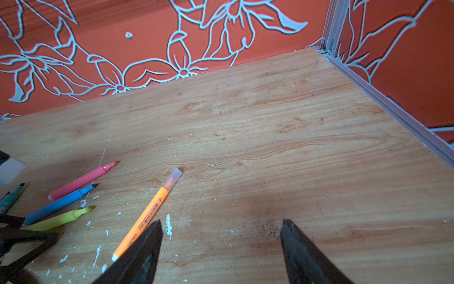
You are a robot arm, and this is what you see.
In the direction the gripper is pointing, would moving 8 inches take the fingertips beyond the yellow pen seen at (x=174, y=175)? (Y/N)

Y

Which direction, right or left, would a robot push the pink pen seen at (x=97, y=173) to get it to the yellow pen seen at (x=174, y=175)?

right

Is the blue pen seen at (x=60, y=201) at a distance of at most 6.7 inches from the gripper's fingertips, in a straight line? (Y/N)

N

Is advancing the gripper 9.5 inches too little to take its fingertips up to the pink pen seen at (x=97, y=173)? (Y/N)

N

